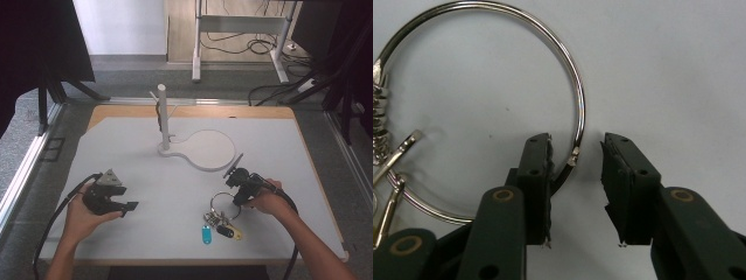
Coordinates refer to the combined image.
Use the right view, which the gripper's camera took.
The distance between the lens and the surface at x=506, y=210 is 6.2 cm.
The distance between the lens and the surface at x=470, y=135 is 10.5 cm.
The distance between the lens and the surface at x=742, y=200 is 12.1 cm.
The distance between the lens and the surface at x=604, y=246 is 11.8 cm.
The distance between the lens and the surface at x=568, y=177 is 11.1 cm.
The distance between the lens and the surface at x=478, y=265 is 4.7 cm.
